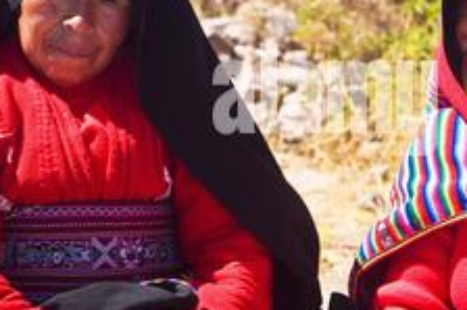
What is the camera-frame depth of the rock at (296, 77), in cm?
751.4
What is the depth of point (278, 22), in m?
8.398
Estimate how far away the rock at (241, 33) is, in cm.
844.9
